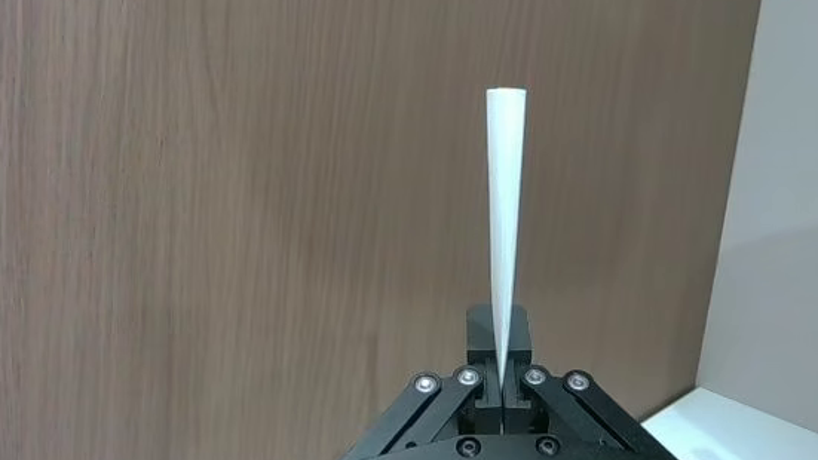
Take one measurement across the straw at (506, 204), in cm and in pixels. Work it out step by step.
Physical span: about 7.4 cm
Edges: (506, 88), (506, 362)
Apparent span = 362 - 88 = 274 px
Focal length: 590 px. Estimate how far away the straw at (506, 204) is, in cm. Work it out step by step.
Depth = focal length * physical span / apparent span = 590 * 7.4 / 274 = 15.9 cm
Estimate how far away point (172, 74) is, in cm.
24.3
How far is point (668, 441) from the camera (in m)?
0.65
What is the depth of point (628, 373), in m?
0.64
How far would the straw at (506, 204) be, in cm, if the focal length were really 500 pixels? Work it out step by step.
Depth = focal length * physical span / apparent span = 500 * 7.4 / 274 = 13.5 cm
